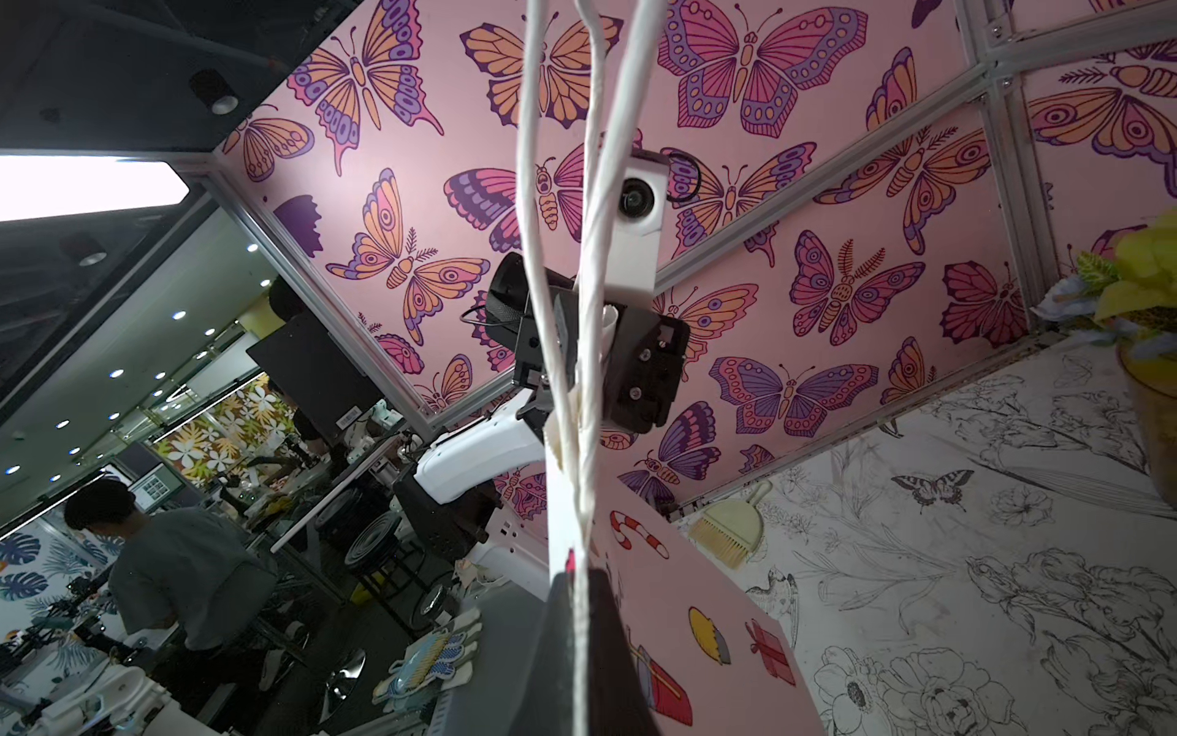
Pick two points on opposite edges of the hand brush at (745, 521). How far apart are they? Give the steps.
True size ≈ 8.9 cm
Edge pixels: (720, 501), (761, 534)
Size in pixels = √((761 − 720)² + (534 − 501)²) = 53 px
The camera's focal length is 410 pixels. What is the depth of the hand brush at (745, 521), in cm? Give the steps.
Depth = focal length × true size / size in pixels = 410 × 8.9 / 53 = 68.8 cm
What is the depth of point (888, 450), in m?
0.648
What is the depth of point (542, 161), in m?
0.645
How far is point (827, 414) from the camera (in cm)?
78.0
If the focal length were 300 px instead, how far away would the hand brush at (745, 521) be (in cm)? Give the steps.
Depth = focal length × true size / size in pixels = 300 × 8.9 / 53 = 50.4 cm
